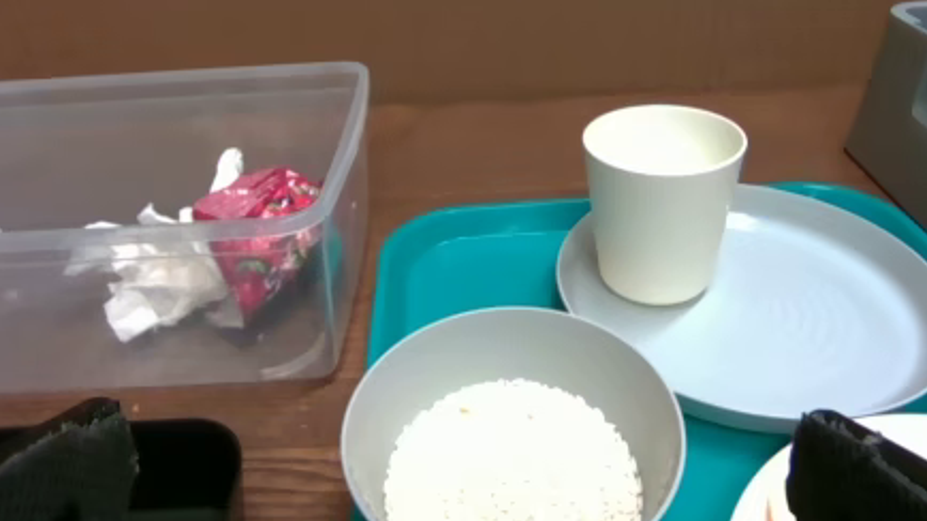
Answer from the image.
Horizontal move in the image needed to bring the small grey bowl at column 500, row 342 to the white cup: right.
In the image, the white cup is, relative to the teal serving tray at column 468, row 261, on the right.
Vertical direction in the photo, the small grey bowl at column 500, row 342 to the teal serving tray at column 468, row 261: up.
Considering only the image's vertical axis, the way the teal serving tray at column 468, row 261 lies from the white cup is down.
